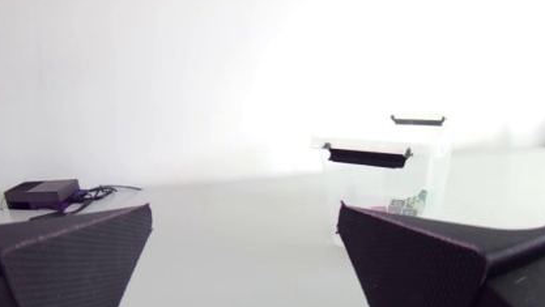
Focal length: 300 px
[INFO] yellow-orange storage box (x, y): not in this picture
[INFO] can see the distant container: yes
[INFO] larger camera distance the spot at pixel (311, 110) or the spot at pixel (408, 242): the spot at pixel (311, 110)
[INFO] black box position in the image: (41, 195)
